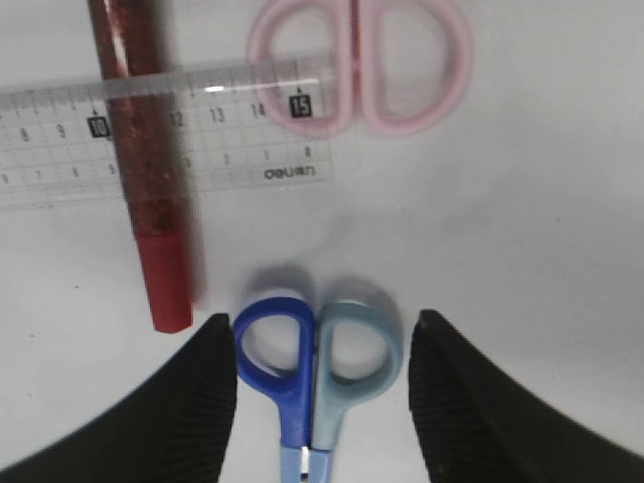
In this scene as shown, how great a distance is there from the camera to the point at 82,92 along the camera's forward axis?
11.9 cm

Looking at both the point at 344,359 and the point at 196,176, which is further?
the point at 344,359

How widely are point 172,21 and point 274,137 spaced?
0.129ft

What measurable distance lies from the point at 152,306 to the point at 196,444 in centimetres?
6.6

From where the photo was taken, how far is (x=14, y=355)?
0.569 ft

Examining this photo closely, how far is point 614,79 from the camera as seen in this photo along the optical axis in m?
0.116

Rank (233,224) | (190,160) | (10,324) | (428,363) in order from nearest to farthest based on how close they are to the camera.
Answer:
(428,363), (190,160), (233,224), (10,324)

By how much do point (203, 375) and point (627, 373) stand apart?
127 millimetres

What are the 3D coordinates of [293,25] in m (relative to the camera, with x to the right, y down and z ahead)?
(-0.007, -0.047, 0.119)

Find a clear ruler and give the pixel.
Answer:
(172, 136)

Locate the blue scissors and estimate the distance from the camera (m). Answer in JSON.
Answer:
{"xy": [314, 356], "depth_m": 0.154}

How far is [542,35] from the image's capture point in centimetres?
11.4

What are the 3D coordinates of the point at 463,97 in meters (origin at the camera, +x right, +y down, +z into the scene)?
(0.034, -0.030, 0.119)

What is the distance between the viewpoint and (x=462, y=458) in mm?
83

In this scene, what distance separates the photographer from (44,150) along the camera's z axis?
0.411 feet

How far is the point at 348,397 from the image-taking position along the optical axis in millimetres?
156

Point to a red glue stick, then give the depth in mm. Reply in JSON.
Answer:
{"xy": [146, 171], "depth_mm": 124}

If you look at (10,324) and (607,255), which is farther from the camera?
(10,324)

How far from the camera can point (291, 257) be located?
0.475 ft

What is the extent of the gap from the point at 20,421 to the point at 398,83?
0.184m
